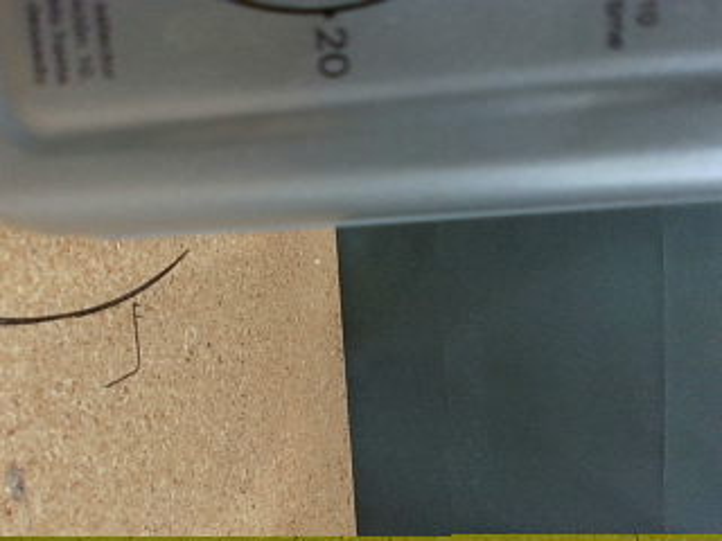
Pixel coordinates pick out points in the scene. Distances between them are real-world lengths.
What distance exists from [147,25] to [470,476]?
41.9 centimetres

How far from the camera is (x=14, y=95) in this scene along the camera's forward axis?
66 millimetres

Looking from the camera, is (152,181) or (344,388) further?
(344,388)

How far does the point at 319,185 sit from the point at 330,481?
0.381 meters

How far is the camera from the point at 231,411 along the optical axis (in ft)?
0.963

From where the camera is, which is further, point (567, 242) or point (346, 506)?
point (346, 506)

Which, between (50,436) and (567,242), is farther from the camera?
(567,242)

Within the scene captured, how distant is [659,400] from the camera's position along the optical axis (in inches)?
15.84

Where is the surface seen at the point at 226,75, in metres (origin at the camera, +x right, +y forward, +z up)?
(-0.013, 0.062, 0.017)

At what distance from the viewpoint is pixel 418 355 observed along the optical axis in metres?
0.441

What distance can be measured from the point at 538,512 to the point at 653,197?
0.413 metres

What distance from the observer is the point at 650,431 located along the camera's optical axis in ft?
1.334

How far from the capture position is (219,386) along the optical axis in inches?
11.17

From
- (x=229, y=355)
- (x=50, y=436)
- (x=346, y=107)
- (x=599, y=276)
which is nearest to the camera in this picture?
(x=346, y=107)

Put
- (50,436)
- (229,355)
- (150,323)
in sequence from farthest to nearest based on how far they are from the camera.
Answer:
1. (229,355)
2. (150,323)
3. (50,436)

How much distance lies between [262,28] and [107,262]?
0.171 meters

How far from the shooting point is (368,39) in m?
0.060

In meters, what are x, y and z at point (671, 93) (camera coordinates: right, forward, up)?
(0.024, 0.057, 0.014)

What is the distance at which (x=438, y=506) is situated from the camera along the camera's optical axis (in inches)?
17.76

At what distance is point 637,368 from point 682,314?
40 mm

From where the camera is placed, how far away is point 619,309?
40.2cm

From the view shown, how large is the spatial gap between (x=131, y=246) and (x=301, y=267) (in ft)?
0.518

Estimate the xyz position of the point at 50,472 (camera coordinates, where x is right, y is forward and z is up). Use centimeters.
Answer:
(-8.7, 18.9, -5.6)
